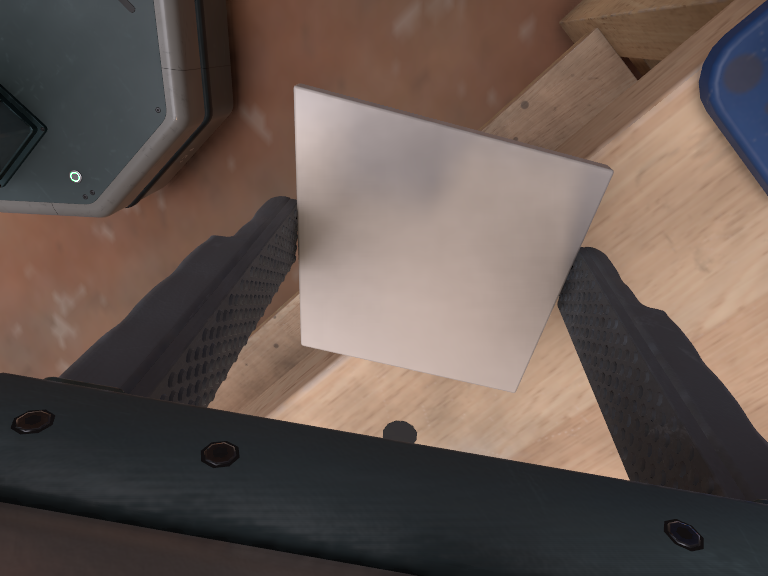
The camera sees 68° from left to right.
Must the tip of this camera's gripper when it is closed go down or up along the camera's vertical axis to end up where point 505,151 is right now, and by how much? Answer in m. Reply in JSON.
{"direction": "up", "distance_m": 0.031}

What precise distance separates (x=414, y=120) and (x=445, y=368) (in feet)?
0.305

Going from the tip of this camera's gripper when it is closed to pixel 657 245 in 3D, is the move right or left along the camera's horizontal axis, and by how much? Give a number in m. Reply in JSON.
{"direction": "right", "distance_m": 0.105}

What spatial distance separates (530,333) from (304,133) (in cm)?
10.6

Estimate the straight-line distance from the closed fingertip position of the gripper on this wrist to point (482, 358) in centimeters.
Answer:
4.5

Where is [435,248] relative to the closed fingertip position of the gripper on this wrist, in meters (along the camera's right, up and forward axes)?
(0.001, 0.001, -0.009)

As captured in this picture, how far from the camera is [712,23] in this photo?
0.834 ft

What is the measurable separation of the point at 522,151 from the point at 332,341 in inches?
3.83

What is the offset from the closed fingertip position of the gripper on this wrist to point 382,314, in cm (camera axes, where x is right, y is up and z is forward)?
(-1.8, -2.2, 0.4)

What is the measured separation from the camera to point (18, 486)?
2.49 inches

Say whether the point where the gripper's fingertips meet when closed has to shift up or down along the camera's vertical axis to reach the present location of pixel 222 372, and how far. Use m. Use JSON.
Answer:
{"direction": "down", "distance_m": 0.033}

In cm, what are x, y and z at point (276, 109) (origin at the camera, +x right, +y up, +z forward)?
(-20.8, 34.6, 110.8)

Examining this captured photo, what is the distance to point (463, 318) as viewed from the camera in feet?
0.685

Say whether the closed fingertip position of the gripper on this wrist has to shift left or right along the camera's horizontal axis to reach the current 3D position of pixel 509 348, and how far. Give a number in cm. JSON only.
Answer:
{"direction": "right", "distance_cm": 3.0}

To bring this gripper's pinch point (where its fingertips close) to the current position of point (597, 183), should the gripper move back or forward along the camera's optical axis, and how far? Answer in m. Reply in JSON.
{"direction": "back", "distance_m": 0.024}

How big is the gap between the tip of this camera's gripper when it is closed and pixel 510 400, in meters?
0.123

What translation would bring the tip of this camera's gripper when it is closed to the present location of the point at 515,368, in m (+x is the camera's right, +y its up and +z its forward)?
(0.033, -0.043, 0.009)

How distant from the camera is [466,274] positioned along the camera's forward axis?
0.661 feet

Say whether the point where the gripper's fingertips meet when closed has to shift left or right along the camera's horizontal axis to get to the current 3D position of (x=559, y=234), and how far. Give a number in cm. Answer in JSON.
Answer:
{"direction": "right", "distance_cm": 4.2}

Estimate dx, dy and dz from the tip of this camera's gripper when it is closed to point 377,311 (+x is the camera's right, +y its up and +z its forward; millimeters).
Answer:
(-19, -21, 4)
